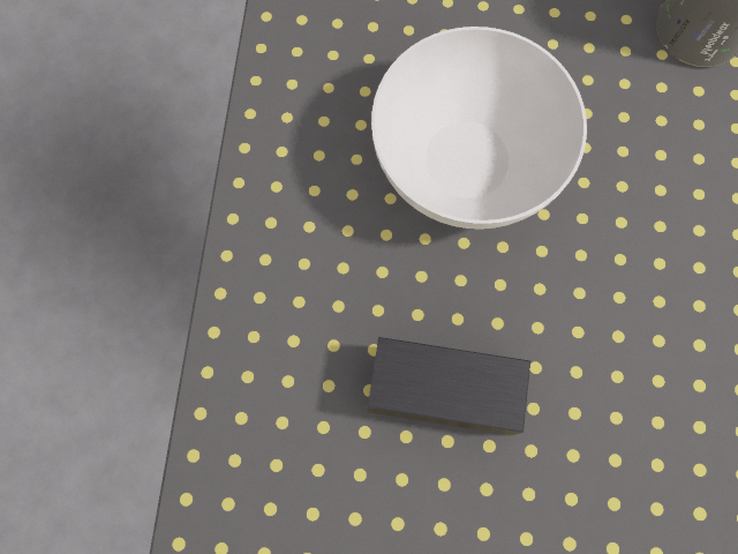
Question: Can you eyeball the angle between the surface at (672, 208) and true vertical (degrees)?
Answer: 90

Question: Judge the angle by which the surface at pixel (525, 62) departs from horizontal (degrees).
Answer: 73

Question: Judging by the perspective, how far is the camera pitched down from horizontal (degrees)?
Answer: 75

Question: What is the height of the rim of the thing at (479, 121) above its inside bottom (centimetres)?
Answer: 6

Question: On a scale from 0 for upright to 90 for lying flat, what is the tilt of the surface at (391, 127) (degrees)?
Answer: 34

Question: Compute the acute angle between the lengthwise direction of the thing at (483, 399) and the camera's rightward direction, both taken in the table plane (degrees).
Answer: 9

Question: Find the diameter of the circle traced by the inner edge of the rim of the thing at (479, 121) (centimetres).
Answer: 13

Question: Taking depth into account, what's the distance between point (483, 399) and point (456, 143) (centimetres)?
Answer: 19

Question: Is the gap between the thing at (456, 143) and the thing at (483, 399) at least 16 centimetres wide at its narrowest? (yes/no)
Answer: No

